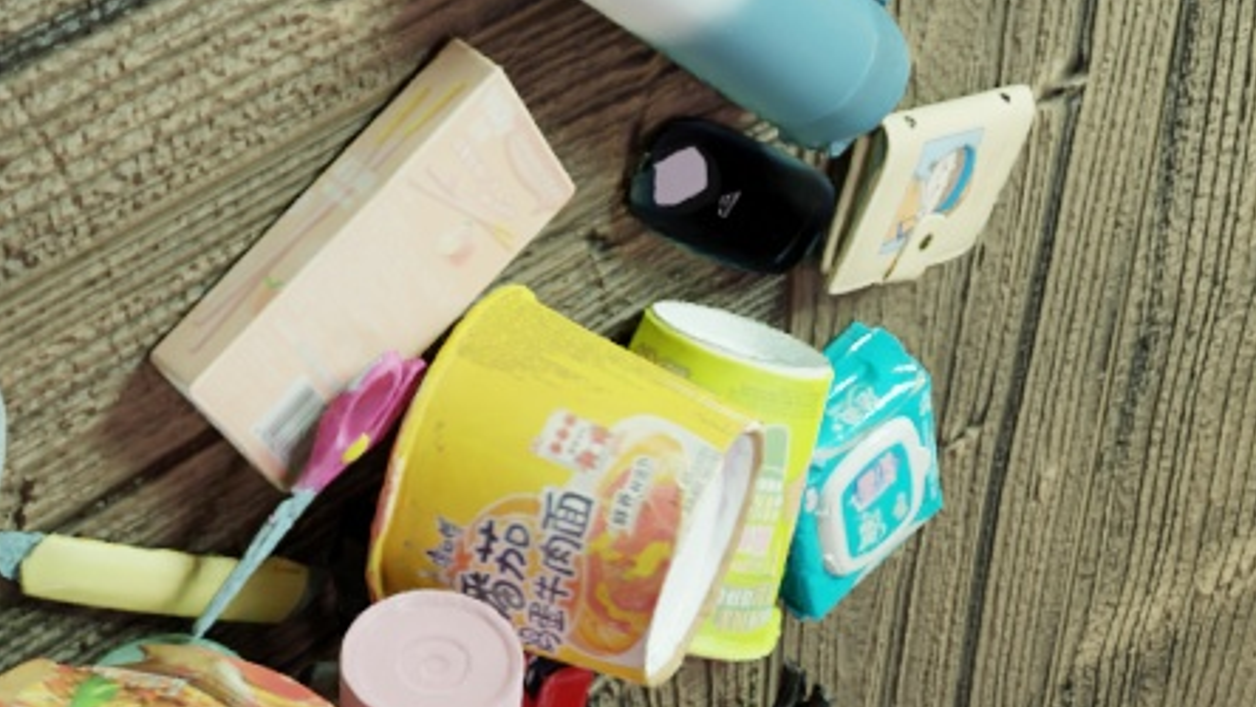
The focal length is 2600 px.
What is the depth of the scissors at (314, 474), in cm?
94.0
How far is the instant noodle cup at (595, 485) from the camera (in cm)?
97.7
